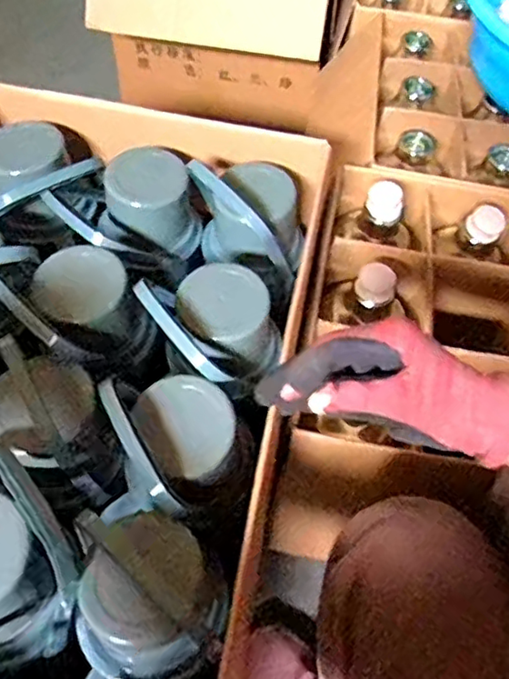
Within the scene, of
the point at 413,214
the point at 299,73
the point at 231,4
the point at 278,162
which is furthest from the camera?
the point at 299,73

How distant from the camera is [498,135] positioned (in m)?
0.780

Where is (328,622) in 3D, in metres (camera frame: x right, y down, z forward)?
(0.054, 0.199, 0.466)

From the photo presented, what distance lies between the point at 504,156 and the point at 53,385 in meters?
0.622

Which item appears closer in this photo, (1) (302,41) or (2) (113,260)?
(2) (113,260)

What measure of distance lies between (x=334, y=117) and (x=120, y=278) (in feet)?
2.271

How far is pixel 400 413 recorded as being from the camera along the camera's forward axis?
1.168 feet

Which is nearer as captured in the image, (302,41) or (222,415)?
(222,415)

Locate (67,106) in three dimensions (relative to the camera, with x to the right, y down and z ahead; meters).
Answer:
(-0.218, -0.273, 0.714)

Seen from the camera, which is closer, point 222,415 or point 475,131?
point 222,415

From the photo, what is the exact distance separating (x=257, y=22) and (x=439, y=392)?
0.863 metres

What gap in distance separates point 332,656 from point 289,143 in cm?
48.9

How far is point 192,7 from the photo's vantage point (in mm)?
1005

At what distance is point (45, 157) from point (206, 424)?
36.5 centimetres

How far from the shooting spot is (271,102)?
1165 mm

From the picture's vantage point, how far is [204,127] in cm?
70.7

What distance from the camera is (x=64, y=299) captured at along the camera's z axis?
23.56 inches

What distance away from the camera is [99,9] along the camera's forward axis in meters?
0.997

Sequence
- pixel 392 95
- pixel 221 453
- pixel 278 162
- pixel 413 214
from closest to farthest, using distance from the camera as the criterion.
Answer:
1. pixel 221 453
2. pixel 278 162
3. pixel 413 214
4. pixel 392 95

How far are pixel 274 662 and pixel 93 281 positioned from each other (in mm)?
482

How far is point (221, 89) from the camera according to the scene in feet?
3.821

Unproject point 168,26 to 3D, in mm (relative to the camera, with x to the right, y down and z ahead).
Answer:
(-148, -538, 1029)

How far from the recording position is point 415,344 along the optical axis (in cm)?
36.1
